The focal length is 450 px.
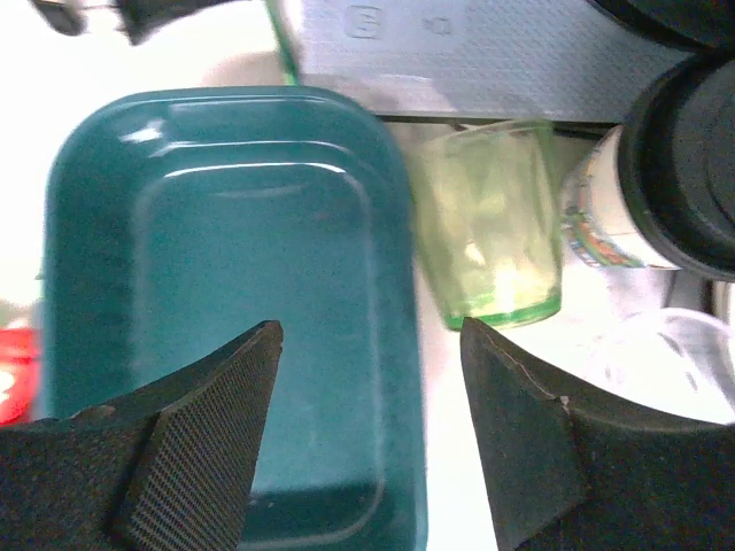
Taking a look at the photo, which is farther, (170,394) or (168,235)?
(168,235)

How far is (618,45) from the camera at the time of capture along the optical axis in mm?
230

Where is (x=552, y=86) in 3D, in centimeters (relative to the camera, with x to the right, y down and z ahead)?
(9.3, -9.8, 22.8)

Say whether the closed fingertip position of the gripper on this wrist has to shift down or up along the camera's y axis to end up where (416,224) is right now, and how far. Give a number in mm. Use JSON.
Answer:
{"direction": "up", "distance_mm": 43}

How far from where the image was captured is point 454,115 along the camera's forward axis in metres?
0.225

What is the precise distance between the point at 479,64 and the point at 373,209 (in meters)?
0.093

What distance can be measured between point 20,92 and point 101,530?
0.302 m

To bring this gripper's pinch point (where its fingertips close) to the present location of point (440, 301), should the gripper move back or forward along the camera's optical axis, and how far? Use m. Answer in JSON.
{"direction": "forward", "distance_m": 0.061}

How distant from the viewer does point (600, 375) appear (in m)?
0.253

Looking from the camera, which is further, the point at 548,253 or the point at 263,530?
the point at 263,530

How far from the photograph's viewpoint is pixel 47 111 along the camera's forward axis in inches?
10.34

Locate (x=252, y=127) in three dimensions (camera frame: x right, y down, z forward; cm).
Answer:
(-6.0, -7.6, 22.8)

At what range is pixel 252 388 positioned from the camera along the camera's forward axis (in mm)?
120

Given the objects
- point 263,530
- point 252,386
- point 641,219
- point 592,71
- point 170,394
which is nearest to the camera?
point 170,394

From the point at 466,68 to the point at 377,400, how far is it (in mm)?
185

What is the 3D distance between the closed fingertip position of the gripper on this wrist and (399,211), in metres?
0.076

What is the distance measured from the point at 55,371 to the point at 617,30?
1.040 ft

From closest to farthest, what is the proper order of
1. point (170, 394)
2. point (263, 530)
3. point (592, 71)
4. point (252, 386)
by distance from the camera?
point (170, 394), point (252, 386), point (592, 71), point (263, 530)

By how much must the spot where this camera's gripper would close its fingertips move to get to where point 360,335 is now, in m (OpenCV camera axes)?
(-0.001, 0.015, 0.112)

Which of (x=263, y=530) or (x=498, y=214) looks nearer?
(x=498, y=214)

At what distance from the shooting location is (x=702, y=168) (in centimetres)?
15.6

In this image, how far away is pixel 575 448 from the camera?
0.219ft

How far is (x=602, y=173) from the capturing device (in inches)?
8.09

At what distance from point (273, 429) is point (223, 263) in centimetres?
10.0

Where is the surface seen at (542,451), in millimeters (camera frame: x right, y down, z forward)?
(31, 31, 80)

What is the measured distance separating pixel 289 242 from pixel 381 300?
0.063m

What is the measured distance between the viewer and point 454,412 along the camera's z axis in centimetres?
26.2
